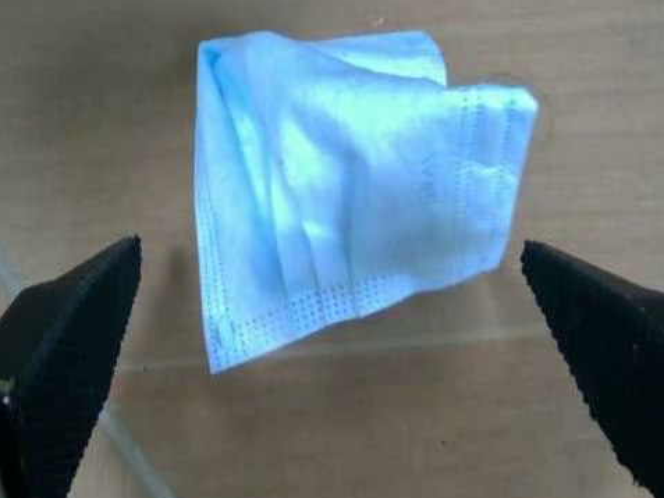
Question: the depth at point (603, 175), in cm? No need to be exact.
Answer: 16 cm

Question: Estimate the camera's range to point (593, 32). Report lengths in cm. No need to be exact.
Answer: 18 cm

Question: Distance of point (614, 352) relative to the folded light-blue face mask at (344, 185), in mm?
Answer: 71 mm

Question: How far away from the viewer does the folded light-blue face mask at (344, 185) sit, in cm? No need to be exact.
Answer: 13 cm

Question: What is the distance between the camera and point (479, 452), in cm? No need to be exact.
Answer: 14 cm

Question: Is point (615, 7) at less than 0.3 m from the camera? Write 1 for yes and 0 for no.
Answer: 1

